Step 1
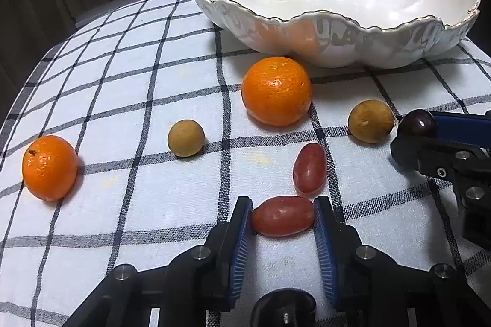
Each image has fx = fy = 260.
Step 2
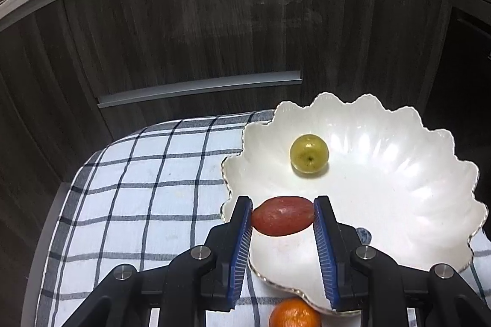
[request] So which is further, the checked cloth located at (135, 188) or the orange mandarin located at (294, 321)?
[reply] the checked cloth
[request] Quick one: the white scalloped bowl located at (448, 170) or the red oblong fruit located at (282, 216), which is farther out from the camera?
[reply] the white scalloped bowl
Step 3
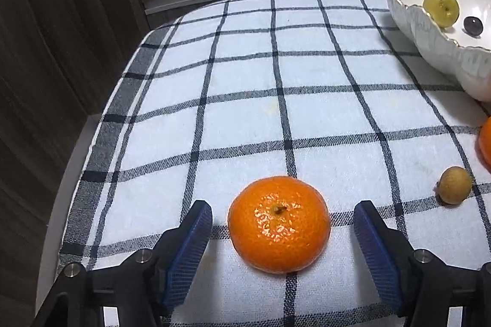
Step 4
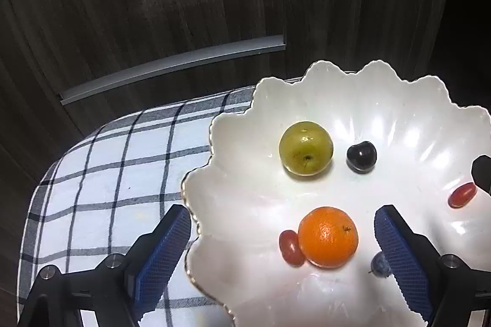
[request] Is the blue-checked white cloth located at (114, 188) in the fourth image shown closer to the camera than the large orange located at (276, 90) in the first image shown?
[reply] no
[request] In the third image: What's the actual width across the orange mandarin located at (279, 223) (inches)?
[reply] about 1.8 inches
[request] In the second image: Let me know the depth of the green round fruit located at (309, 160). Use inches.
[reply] about 12.3 inches
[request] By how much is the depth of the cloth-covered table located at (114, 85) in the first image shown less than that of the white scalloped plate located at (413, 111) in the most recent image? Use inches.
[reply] 1.9 inches
